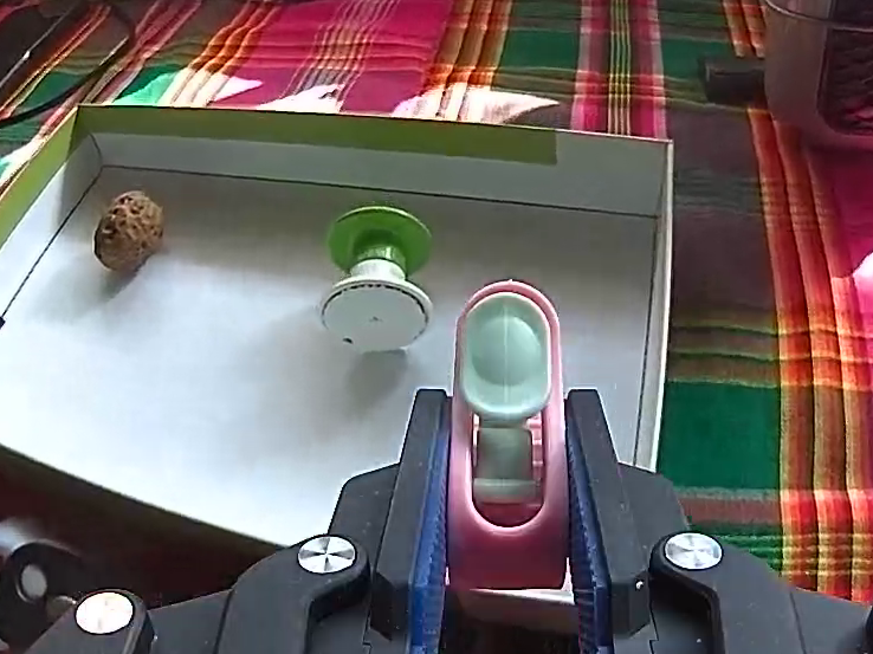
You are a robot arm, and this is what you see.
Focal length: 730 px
**If you stood in front of the camera looking at it, would the walnut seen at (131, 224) be on your left? Answer in JSON.**
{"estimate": "no"}

**Held up as a printed transparency and seen from its printed side, which side of the pink clip would the walnut be on, left or right? Answer in JSON.**
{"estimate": "left"}

**If the items were listed from top to bottom as they appear in the image, would the walnut come after the pink clip? Answer in JSON.**
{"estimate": "no"}

**Compared with the pink clip, does the walnut need the focus ring turned more toward minimum focus? Answer in JSON.**
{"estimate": "no"}

